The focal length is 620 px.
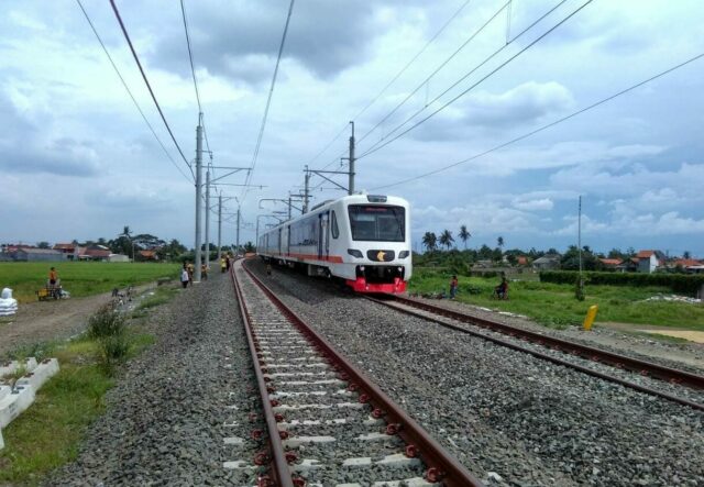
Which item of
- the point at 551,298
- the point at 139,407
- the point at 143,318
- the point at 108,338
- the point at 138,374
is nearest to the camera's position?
the point at 139,407

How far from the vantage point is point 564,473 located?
4996mm

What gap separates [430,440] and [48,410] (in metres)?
4.67

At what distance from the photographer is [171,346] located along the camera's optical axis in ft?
38.0

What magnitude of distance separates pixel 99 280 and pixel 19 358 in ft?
149

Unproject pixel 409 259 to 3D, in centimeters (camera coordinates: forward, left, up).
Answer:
(1973, -183, -52)

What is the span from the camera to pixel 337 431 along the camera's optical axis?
577cm

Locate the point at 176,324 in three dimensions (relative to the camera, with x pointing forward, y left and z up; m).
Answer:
(15.25, 4.31, -2.00)

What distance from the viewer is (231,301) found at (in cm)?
1961

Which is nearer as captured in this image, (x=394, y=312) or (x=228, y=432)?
(x=228, y=432)

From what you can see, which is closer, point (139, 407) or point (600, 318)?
point (139, 407)

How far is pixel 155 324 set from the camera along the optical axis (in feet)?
52.6

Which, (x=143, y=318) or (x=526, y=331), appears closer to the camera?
(x=526, y=331)

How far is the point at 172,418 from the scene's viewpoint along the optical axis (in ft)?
20.3

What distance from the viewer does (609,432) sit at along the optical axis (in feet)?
18.9

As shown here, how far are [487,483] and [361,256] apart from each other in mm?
14374

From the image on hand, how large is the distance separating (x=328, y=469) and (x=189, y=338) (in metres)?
8.09

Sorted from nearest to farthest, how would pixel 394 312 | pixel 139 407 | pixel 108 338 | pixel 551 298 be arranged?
pixel 139 407 → pixel 108 338 → pixel 394 312 → pixel 551 298

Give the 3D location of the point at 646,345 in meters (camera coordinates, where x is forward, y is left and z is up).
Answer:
(13.02, -6.17, -2.14)

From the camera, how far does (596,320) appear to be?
19.4 meters

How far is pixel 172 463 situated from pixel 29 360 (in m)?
6.07

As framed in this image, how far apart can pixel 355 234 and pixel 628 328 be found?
8314 millimetres

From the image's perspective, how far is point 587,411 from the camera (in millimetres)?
6414
